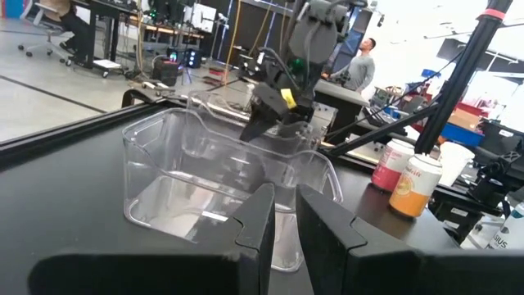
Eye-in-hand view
Along the tool's pointing axis, how far past the tip is the white can @ (x=508, y=238)?
about 6.8 in
What lateral offset separates the white can @ (x=508, y=238) from the gripper's fingertips?
11.5 in to the right
